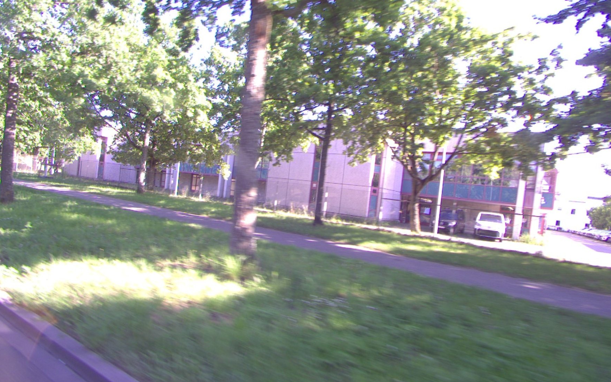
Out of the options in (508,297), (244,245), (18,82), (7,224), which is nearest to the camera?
(244,245)

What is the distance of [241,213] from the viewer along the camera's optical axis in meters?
5.16

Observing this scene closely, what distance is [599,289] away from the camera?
23.4 ft

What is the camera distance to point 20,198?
1219cm

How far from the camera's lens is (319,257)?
7.14 metres

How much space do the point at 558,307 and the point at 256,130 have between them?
552 cm

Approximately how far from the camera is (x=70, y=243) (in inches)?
247

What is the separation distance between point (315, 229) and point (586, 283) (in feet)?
25.3

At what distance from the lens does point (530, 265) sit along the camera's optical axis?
9.80 m

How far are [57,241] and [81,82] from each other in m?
5.34

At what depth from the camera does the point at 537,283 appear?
750 centimetres

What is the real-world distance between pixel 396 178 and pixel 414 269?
22.9 meters

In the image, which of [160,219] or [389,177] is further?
[389,177]

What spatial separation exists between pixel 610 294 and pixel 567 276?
144 centimetres

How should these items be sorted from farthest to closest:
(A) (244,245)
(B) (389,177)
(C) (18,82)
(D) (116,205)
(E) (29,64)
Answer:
1. (B) (389,177)
2. (D) (116,205)
3. (C) (18,82)
4. (E) (29,64)
5. (A) (244,245)

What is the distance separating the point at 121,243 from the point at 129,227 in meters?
2.54

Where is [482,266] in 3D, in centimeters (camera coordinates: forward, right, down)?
(862, 455, 187)

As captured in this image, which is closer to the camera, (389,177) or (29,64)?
(29,64)

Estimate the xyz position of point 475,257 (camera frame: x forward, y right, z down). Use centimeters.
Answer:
(991, 503, 190)

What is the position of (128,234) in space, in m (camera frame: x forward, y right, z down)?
(7.74, -3.93, 0.94)

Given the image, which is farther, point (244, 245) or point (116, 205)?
point (116, 205)

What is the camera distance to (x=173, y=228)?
9.33m

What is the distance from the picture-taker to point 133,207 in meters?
14.4
